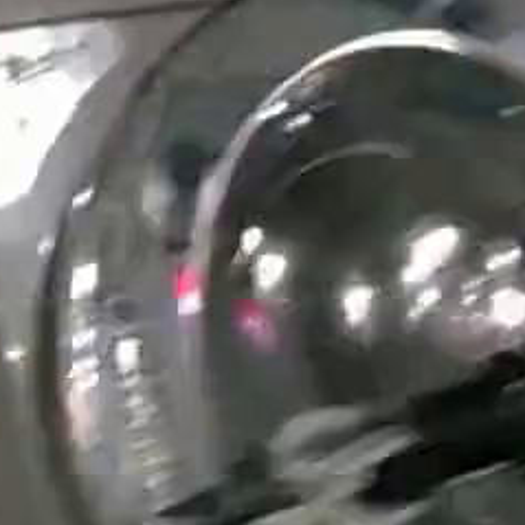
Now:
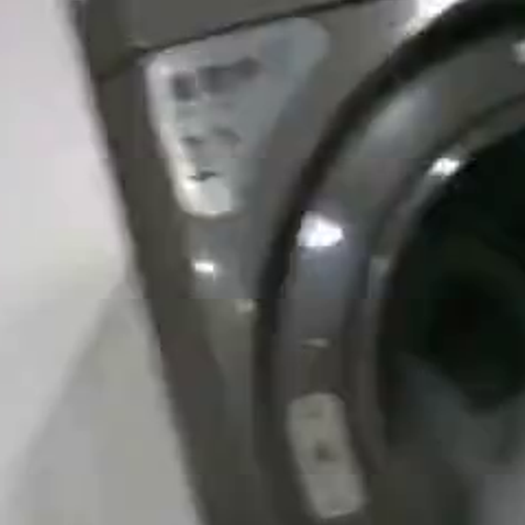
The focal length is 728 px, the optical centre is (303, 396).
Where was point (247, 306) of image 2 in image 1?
[34, 289]
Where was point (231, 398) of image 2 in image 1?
[15, 377]
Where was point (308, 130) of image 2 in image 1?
[104, 127]
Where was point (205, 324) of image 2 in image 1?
out of view
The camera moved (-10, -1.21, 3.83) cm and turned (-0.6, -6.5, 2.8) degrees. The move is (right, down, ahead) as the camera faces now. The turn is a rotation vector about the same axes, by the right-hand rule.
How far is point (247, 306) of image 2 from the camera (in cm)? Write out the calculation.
Same point in image 1: (34, 289)
Lens distortion: small
Corrected for the turn = (34, 289) rotated by (0.6, 6.5, -2.8) degrees = (119, 296)
Parallax in x = 119 - 247 = -128 px
Pixels from centre = 119 - 303 = -184 px
Depth = (focal length × move right - pixels from centre × move ahead) / parallax = (728 × (-10) - (-184) × 3.83) / (-128) = (-7280 - (-704.72)) / (-128) = -6575.28 / (-128) = 51.4 cm
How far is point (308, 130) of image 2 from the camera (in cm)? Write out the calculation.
Same point in image 1: (104, 127)
Lens distortion: small
Corrected for the turn = (104, 127) rotated by (0.6, 6.5, -2.8) degrees = (177, 133)
Parallax in x = 177 - 308 = -131 px
Pixels from centre = 177 - 303 = -126 px
Depth = (focal length × move right - pixels from centre × move ahead) / parallax = (728 × (-10) - (-126) × 3.83) / (-131) = (-7280 - (-482.58)) / (-131) = -6797.42 / (-131) = 51.9 cm
